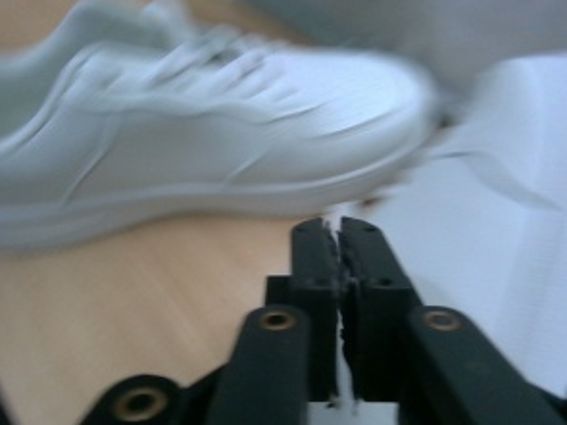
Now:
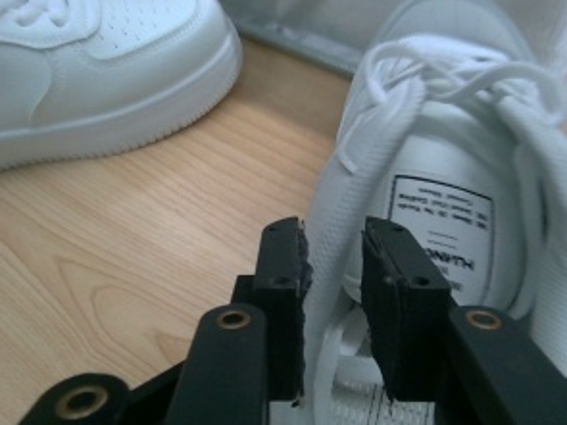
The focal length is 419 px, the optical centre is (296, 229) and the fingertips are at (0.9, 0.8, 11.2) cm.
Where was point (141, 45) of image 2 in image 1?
[343, 128]
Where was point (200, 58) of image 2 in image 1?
[392, 149]
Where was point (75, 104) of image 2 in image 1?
[273, 172]
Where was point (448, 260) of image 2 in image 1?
out of view
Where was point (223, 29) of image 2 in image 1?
[418, 128]
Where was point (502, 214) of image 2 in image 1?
out of view
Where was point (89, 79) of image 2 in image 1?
[290, 153]
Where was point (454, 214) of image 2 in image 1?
out of view
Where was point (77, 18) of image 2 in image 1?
[291, 96]
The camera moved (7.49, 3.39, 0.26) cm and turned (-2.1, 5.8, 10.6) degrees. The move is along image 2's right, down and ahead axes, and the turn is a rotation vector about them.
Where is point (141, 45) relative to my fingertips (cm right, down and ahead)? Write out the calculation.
In image 1: (343, 128)
Lens distortion: small
Corrected for the turn = (343, 128) rotated by (2.1, -5.8, -10.6) degrees = (280, 109)
Shift in x = 280 − 141 = 139 px
Pixels from centre = 280 − 296 = -16 px
Depth = (focal length × move right − pixels from centre × move ahead) ÷ shift = (419 × 7.49 − (-16) × 0.26) ÷ 139 = (3138.31 − (-4.16)) ÷ 139 = 3142.47 ÷ 139 = 22.6 cm
Right of the camera ≈ -8.4 cm
Down from the camera ≈ -10.1 cm
Offset = (right, down, depth) − fingertips = (-8.4, -10.1, 22.6) − (0.9, 0.8, 11.2) = (-9.3, -10.9, 11.4) cm
Between the fingers? no
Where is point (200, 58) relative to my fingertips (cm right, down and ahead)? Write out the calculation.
In image 1: (392, 149)
Lens distortion: small
Corrected for the turn = (392, 149) rotated by (2.1, -5.8, -10.6) degrees = (332, 122)
Shift in x = 332 − 200 = 132 px
Pixels from centre = 332 − 296 = 36 px
Depth = (focal length × move right − pixels from centre × move ahead) ÷ shift = (419 × 7.49 − 36 × 0.26) ÷ 132 = (3138.31 − 9.36) ÷ 132 = 3128.95 ÷ 132 = 23.7 cm
Right of the camera = (x − centre x) × depth ÷ focal length = (200 − 296) × 23.7 ÷ 419 = -5.4 cm
Down from the camera = (y − centre y) × depth ÷ focal length = (58 − 229) × 23.7 ÷ 419 = -9.7 cm
Offset = (right, down, depth) − fingertips = (-5.4, -9.7, 23.7) − (0.9, 0.8, 11.2) = (-6.3, -10.5, 12.5) cm
Between the fingers? no
